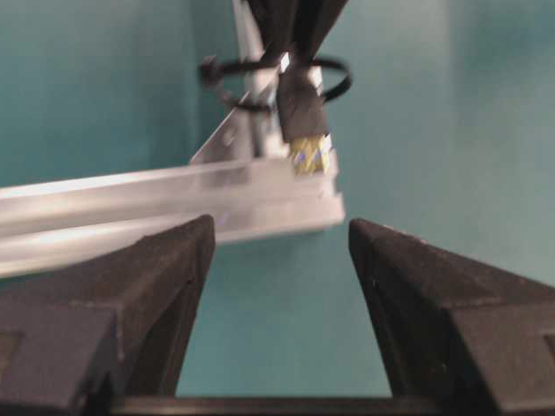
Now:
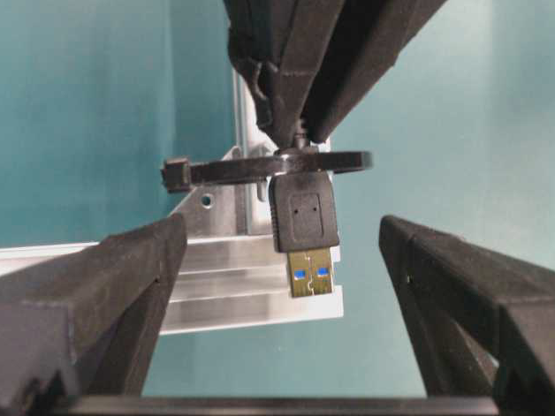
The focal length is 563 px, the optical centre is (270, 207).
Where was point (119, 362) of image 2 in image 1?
on the gripper
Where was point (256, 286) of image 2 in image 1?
[271, 200]
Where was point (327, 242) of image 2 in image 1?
[319, 132]
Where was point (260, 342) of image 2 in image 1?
[278, 261]
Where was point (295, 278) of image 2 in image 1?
[297, 163]
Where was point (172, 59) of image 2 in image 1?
[192, 42]
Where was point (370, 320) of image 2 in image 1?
hidden
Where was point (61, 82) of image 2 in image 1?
[108, 64]
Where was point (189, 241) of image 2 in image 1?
[216, 167]
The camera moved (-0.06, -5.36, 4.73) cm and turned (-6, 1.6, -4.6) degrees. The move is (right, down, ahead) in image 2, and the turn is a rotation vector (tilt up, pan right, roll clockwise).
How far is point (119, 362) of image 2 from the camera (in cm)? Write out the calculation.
Same point in image 1: it moves with the camera, so can't triangulate
Estimated depth ≈ 12.5 cm
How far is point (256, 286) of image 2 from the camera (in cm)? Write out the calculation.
Same point in image 1: (271, 200)
Lens distortion: small
Without the rotation = (271, 200) rotated by (6, -1.6, 4.6) degrees = (258, 140)
Parallax in y = 140 − 286 = -146 px
Pixels from centre = 140 − 207 = -67 px
Depth = (focal length × move down − pixels from centre × move ahead) / parallax = (563 × (-5.36) − (-67) × 4.73) / (-146) = (-3017.68 − (-316.91)) / (-146) = -2700.77 / (-146) = 18.5 cm
